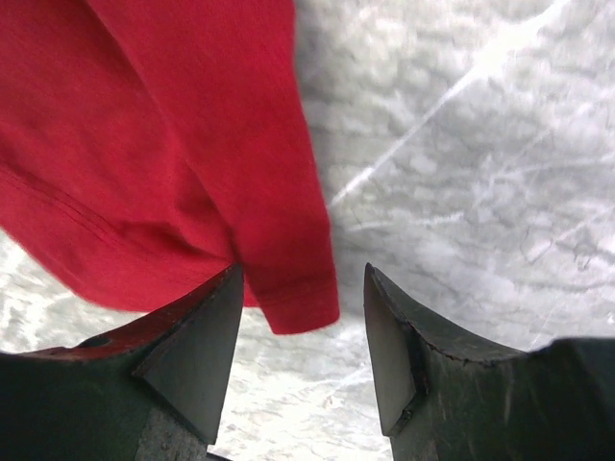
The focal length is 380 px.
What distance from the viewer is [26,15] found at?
0.12 metres

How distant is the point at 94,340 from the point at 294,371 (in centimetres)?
12.8

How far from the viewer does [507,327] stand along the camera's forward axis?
0.560ft

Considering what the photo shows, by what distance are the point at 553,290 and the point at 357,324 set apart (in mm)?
86

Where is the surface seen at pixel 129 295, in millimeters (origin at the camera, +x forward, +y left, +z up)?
(174, 86, -31)

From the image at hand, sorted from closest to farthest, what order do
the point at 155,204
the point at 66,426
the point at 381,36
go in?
the point at 66,426 < the point at 381,36 < the point at 155,204

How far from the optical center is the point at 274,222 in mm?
148

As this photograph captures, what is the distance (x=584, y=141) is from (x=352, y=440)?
185 millimetres

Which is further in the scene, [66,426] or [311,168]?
[311,168]

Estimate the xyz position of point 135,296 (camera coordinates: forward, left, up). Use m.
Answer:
(0.174, 0.083, -0.031)

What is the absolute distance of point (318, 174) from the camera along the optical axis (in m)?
0.15

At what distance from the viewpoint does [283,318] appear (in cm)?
17.1

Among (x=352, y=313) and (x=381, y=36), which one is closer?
(x=381, y=36)

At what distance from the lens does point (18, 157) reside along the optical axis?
147 mm

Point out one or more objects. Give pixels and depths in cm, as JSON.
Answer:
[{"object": "red t-shirt", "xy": [145, 144], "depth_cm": 14.2}]

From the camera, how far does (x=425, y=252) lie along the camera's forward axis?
158 mm

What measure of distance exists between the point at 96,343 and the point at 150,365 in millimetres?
17

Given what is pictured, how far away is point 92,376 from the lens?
51mm
